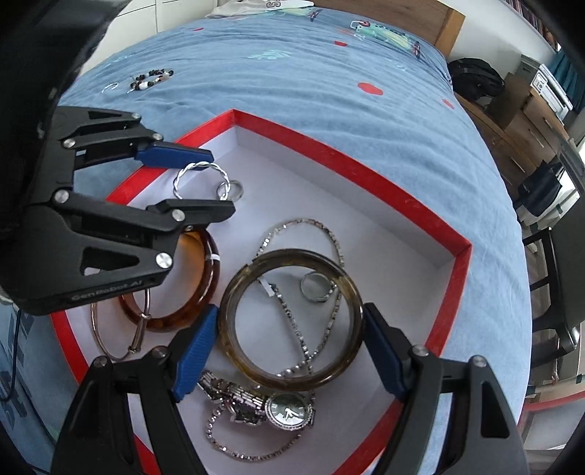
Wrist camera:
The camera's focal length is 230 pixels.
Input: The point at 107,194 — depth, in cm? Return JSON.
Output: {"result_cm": 13.5}
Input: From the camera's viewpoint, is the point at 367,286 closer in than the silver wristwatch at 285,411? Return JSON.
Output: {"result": false}
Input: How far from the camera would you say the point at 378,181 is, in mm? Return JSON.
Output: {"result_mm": 128}
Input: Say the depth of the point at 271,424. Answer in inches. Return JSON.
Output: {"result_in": 3.6}
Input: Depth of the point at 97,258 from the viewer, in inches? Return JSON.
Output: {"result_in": 2.5}
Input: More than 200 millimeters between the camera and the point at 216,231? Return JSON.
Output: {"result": false}
